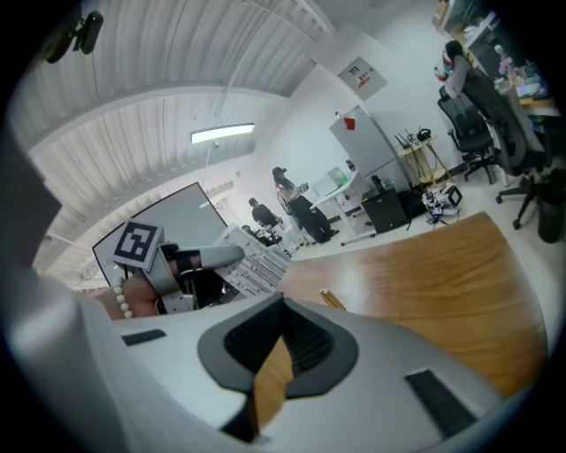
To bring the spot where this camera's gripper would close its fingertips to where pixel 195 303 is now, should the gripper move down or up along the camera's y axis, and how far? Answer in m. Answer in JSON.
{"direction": "down", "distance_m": 0.058}

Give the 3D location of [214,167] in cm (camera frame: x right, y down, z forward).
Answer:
(-180.2, -153.0, 317.1)

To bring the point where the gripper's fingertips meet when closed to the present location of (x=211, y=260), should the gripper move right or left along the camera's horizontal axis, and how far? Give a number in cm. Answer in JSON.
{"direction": "left", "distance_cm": 9.6}

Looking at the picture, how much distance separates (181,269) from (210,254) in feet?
0.152

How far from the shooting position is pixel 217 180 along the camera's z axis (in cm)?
388.8

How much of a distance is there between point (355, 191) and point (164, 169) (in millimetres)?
3757

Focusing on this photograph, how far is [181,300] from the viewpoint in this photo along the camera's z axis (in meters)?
0.135

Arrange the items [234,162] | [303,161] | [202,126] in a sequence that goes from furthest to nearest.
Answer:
[234,162] > [303,161] > [202,126]

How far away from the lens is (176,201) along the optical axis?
1041 mm

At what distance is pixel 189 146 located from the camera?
2.012 metres

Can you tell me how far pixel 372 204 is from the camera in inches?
55.11

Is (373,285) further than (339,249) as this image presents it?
No

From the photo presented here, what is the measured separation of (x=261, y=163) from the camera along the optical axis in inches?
139.47

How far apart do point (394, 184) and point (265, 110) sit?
9.430ft

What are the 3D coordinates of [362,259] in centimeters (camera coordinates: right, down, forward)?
(23.9, 10.4, 35.7)

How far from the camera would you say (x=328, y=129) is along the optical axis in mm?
2099

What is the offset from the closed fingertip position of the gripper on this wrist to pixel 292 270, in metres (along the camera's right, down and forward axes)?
(0.054, 0.156, 0.490)

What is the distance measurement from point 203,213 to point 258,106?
253.2cm

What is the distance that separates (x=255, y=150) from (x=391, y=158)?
10.739 ft

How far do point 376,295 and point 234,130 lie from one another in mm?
2654

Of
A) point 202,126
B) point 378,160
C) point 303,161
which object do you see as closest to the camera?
point 378,160

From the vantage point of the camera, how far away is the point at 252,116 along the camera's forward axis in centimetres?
233.9

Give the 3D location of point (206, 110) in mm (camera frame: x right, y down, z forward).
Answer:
(-1210, -1840, 1565)

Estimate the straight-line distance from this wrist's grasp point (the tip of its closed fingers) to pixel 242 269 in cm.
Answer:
12.9

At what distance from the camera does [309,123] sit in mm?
2240

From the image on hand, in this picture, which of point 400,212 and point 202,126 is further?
point 202,126

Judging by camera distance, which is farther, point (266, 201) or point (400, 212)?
point (266, 201)
